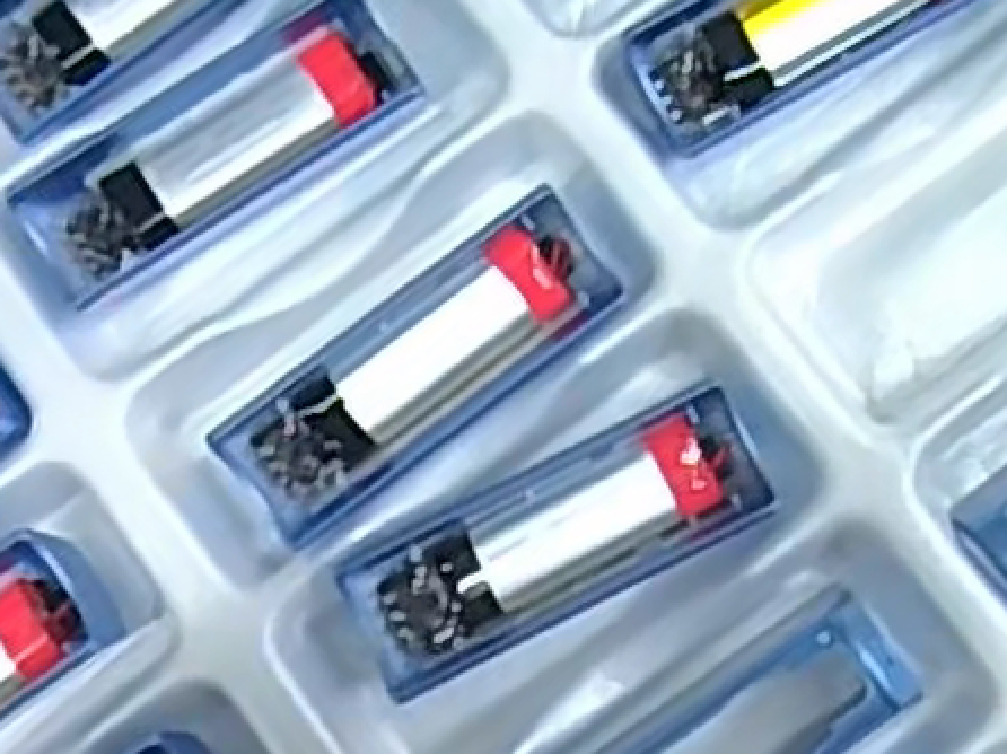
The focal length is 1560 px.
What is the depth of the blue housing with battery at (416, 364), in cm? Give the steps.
Opposite edges: (258, 488), (584, 240)
Actual size ~ 7.9 cm
Size in pixels = sqrt((584 - 258)**2 + (488 - 240)**2) = 410 px
Distance from the camera = focal length * actual size / size in pixels = 1560 * 7.9 / 410 = 30.1 cm
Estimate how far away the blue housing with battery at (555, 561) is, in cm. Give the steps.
Opposite edges: (365, 631), (747, 442)
Actual size ~ 7.9 cm
Size in pixels = sqrt((747 - 365)**2 + (631 - 442)**2) = 426 px
Distance from the camera = focal length * actual size / size in pixels = 1560 * 7.9 / 426 = 28.9 cm
